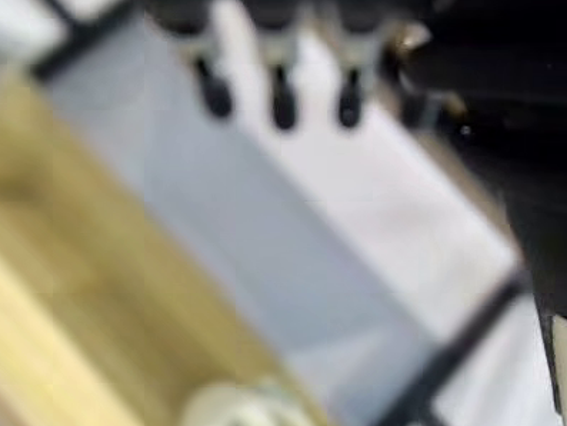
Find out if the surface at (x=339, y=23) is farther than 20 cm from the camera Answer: no
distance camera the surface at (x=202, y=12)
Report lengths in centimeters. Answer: about 10.9 cm
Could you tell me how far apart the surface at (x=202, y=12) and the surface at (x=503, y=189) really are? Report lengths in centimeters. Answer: about 8.0 cm
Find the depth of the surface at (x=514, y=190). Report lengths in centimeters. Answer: about 7.2 cm
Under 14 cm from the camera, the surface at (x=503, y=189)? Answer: yes
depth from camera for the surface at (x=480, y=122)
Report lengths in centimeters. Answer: about 7.6 cm
